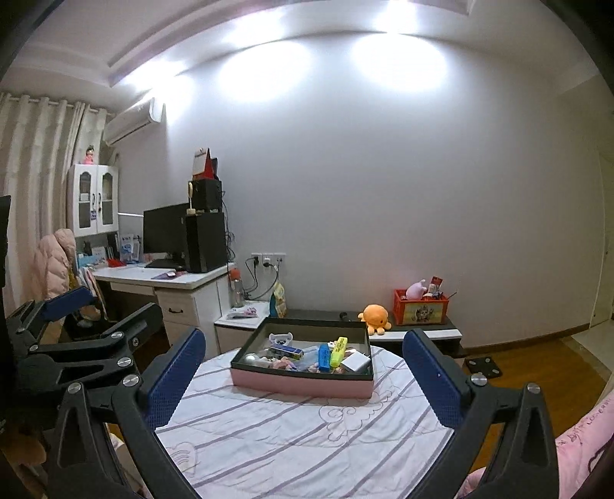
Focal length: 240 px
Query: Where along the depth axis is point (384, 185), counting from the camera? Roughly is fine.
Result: 136 cm
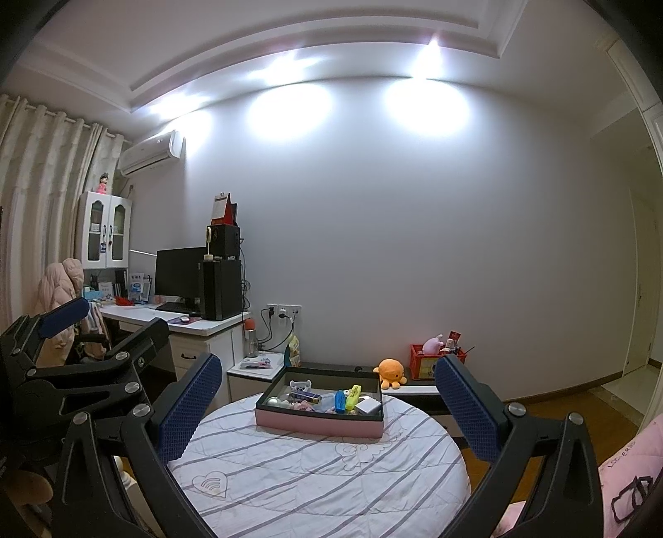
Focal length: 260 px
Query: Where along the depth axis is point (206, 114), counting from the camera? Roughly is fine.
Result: 174 cm
